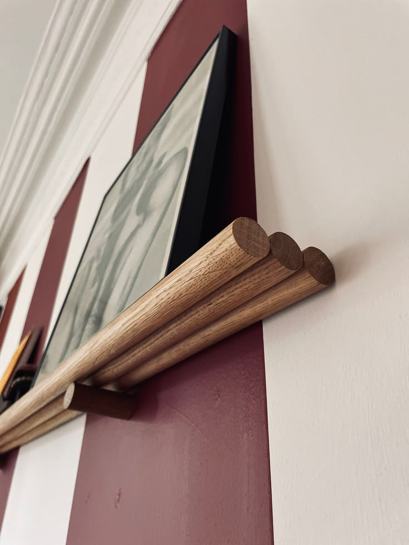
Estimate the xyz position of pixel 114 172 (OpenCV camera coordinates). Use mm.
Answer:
(-240, -266, 1173)

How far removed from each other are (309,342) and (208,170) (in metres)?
0.31

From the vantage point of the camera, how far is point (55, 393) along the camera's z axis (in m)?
0.68

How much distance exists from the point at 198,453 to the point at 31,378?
0.74 meters

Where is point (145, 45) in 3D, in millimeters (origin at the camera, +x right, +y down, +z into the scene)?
(-166, -642, 1250)

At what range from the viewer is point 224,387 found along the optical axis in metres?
0.48

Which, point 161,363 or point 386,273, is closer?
point 386,273

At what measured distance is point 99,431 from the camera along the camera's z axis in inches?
27.8

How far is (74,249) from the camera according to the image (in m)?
1.33

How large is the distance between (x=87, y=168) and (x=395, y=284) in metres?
1.39

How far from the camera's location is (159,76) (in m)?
1.09

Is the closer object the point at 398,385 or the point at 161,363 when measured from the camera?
the point at 398,385

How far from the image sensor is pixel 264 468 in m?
0.39

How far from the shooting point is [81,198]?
1.50 meters

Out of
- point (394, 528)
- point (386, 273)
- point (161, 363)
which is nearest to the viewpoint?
point (394, 528)

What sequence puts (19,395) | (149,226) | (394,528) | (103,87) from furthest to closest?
(103,87), (19,395), (149,226), (394,528)

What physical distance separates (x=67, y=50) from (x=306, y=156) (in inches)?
54.0

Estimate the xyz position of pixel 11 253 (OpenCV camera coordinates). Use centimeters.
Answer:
(-110, -11, 253)

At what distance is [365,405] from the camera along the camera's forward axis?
1.07ft

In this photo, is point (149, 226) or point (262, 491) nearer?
point (262, 491)

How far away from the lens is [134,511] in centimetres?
54

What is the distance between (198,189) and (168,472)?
0.35m

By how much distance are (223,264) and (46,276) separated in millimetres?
1376
